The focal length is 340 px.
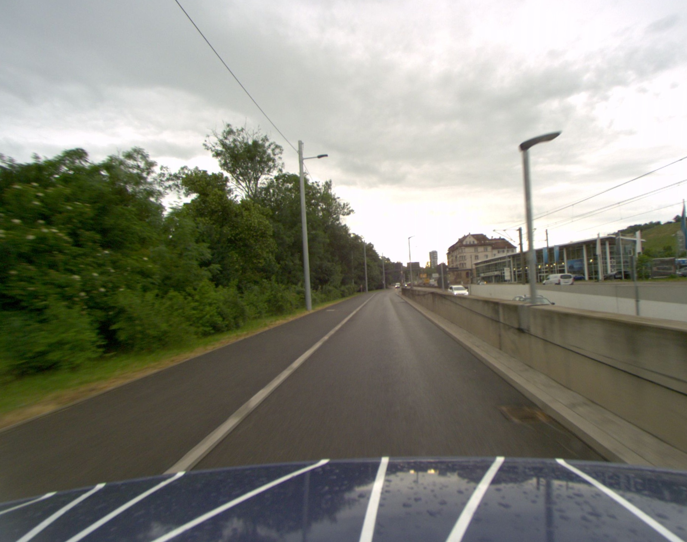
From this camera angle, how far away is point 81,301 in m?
10.1

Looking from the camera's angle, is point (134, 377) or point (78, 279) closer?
point (134, 377)

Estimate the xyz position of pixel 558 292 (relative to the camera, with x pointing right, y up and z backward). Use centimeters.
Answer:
(1465, -143, -2131)

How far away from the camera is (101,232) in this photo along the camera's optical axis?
12724mm

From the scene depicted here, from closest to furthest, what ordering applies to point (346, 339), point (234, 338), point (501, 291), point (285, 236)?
point (346, 339), point (234, 338), point (501, 291), point (285, 236)

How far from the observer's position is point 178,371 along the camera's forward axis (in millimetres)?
7310

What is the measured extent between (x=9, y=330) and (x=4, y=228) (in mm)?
3557

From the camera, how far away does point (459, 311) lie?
398 inches

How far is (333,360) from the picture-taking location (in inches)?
305

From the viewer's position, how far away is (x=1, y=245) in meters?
9.08

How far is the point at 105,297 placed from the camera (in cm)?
1080

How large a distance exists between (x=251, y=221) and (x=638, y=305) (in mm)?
22516

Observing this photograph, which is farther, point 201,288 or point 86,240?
point 201,288

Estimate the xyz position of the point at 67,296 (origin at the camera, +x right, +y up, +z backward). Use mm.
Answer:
(-6759, -658, -9480)

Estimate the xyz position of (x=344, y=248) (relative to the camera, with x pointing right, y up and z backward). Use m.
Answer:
(0.77, 4.21, -66.90)

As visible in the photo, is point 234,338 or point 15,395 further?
point 234,338

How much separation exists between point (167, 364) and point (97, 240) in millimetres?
5113

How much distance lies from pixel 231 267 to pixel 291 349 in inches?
587

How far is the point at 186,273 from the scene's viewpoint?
13.9 meters

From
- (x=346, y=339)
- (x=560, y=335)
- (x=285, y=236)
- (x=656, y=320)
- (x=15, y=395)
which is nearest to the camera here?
(x=560, y=335)

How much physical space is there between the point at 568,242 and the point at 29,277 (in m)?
88.5

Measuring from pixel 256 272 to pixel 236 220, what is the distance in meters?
4.79

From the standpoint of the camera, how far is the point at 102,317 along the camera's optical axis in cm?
1066
